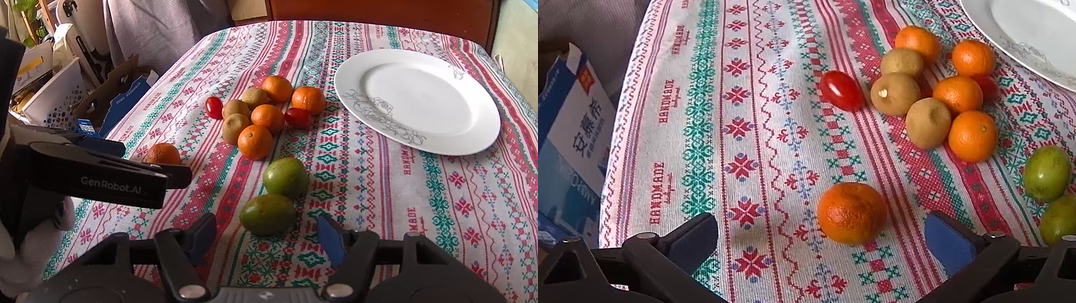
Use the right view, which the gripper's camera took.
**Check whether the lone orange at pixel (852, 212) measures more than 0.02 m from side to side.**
yes

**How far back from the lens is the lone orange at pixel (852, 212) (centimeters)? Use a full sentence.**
The z-distance from the camera to the lone orange at pixel (852, 212) is 14.2 cm.

